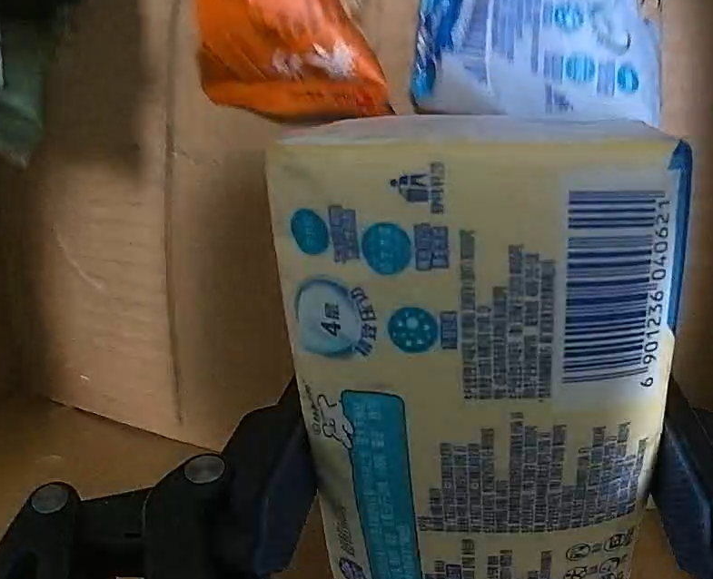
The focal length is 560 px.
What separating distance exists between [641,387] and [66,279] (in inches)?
9.02

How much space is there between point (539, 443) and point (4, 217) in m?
0.259

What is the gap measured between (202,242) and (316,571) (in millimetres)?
117

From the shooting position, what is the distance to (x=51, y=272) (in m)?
0.229

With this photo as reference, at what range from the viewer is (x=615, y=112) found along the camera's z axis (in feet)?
0.358

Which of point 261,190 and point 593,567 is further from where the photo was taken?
point 261,190

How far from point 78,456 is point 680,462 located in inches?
8.56

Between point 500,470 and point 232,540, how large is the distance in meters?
0.042

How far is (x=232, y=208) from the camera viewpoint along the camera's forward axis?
191mm

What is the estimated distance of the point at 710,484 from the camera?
0.067m

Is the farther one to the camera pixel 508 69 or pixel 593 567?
pixel 508 69

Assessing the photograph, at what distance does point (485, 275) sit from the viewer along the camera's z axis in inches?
2.86

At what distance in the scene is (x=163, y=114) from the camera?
192 mm

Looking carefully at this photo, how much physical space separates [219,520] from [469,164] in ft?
0.203

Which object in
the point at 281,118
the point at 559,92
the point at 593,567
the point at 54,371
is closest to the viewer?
the point at 593,567

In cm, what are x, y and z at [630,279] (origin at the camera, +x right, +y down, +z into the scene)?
(3.6, -0.1, 6.9)

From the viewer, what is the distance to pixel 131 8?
0.612ft

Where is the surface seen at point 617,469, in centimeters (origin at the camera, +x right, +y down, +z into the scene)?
(4.0, 3.0, 8.0)

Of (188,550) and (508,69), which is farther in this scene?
(508,69)

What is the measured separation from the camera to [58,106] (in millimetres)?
209

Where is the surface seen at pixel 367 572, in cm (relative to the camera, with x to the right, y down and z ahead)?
(-0.1, 5.5, 10.0)

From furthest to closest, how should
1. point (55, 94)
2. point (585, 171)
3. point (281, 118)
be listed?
point (55, 94) > point (281, 118) > point (585, 171)

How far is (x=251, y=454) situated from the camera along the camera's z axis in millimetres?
89
